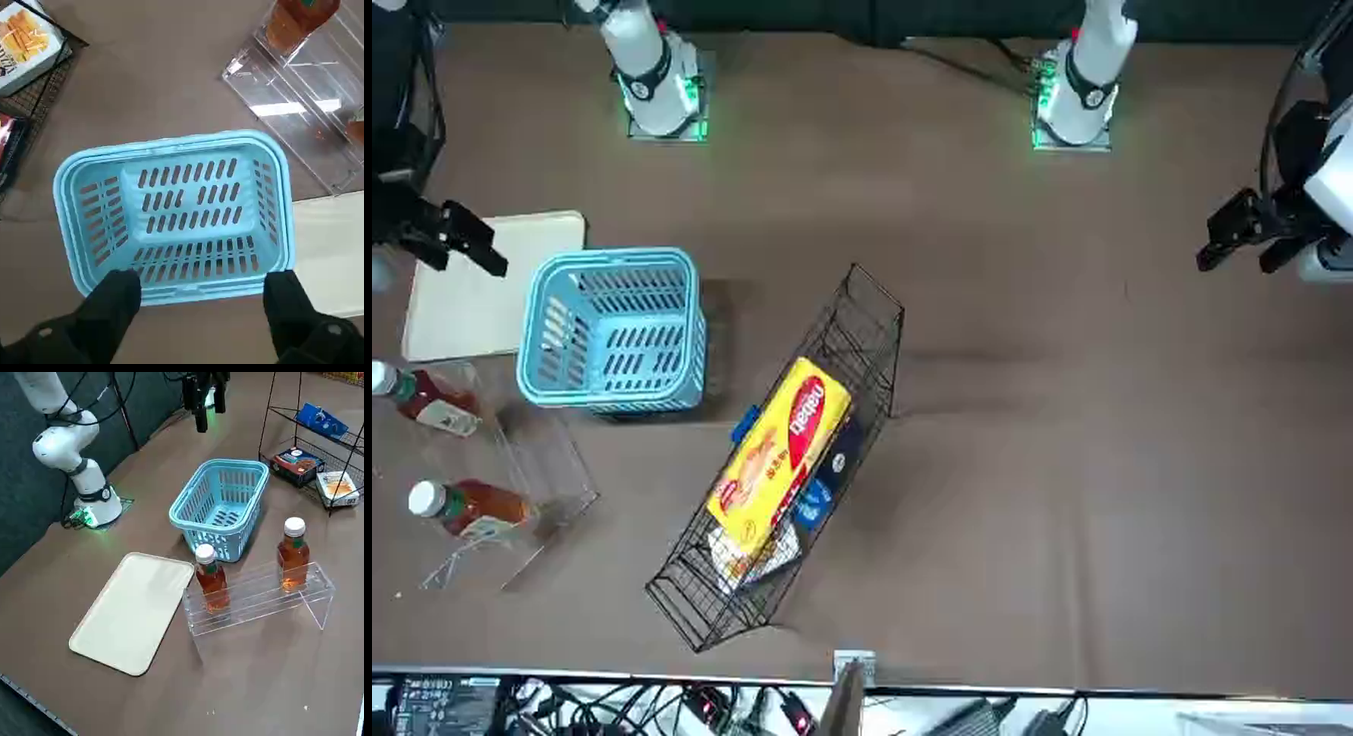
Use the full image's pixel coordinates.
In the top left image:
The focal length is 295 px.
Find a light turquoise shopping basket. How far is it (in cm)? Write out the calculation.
Pixel: (173, 143)
Edge pixels: (61, 234), (291, 206)
Apparent span = sqrt((291 - 61)^2 + (234 - 206)^2) = 232 px
Actual span ≈ 32.0 cm
Depth = focal length * actual span / apparent span = 295 * 32.0 / 232 = 40.7 cm
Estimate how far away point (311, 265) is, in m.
0.599
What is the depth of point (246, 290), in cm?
42.1
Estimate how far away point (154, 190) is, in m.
0.575
